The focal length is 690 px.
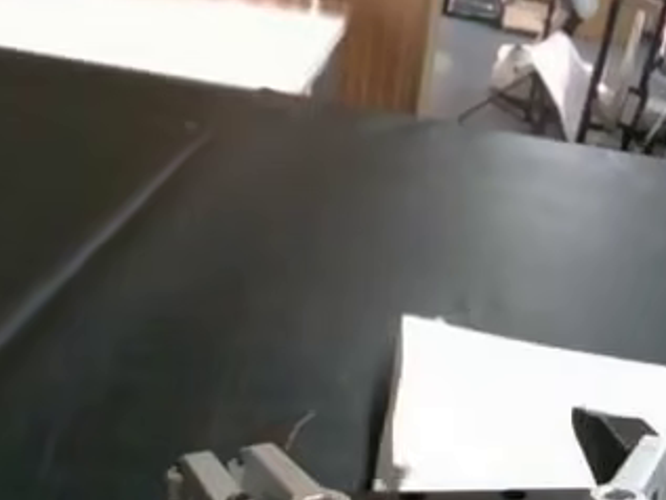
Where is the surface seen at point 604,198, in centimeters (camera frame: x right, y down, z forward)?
(19.9, -3.8, 48.6)

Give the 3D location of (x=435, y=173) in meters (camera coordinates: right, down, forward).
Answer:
(0.075, -0.055, 0.492)

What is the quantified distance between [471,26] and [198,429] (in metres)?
6.01

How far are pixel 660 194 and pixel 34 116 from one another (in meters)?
0.46

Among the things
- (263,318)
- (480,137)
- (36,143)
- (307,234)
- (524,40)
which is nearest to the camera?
(263,318)

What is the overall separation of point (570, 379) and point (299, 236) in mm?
172

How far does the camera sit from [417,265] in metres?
0.38

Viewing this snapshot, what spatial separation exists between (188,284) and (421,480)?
0.15 meters

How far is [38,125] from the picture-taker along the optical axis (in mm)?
497

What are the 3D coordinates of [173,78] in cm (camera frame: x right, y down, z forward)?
(-13.5, -14.7, 61.9)

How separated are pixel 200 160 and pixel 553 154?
28.3 cm

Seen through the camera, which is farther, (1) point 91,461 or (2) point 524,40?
(2) point 524,40

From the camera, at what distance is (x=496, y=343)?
0.31 metres

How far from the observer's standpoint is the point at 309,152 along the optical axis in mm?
505

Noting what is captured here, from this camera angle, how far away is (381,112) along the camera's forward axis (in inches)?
23.63

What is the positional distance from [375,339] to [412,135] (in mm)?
283

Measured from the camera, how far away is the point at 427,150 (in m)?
0.53

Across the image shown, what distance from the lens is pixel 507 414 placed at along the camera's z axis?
0.889ft

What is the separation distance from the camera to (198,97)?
0.58m

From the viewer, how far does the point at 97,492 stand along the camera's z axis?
230mm

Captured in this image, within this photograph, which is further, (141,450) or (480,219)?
(480,219)

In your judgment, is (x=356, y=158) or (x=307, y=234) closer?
(x=307, y=234)

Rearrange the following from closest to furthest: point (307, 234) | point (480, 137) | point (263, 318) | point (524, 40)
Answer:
point (263, 318)
point (307, 234)
point (480, 137)
point (524, 40)
